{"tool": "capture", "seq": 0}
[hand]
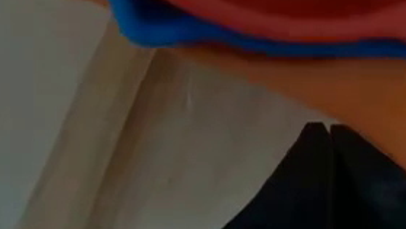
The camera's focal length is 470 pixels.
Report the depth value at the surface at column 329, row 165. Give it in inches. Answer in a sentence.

The depth of the surface at column 329, row 165 is 3.2 in.

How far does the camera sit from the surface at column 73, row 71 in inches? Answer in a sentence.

The range from the camera to the surface at column 73, row 71 is 4.8 in.

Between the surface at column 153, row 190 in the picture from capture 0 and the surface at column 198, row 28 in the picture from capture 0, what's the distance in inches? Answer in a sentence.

The distance from the surface at column 153, row 190 in the picture from capture 0 to the surface at column 198, row 28 in the picture from capture 0 is 2.9 in.

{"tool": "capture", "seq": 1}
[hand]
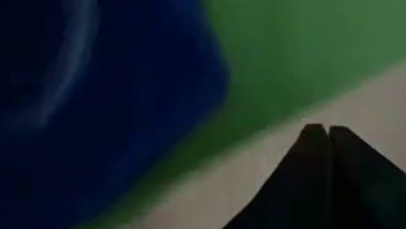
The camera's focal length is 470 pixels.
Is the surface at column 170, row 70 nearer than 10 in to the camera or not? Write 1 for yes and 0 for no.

1

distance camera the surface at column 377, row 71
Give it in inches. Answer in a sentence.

The camera is separated from the surface at column 377, row 71 by 6.4 in.

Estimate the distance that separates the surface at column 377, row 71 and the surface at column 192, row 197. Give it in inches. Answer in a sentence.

The straight-line distance between the surface at column 377, row 71 and the surface at column 192, row 197 is 3.1 in.

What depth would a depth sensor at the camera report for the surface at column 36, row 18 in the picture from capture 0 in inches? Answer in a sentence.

The estimated depth of the surface at column 36, row 18 in the picture from capture 0 from the camera is 4.7 in.

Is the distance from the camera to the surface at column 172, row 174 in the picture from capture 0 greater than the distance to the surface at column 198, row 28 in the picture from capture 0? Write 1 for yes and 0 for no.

1

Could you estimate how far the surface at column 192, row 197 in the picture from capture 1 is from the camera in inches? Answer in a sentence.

Judging by eye, the surface at column 192, row 197 in the picture from capture 1 is 6.3 in from the camera.

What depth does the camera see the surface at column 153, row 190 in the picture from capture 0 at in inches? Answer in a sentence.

Along the camera's viewing axis, the surface at column 153, row 190 in the picture from capture 0 is 5.1 in out.

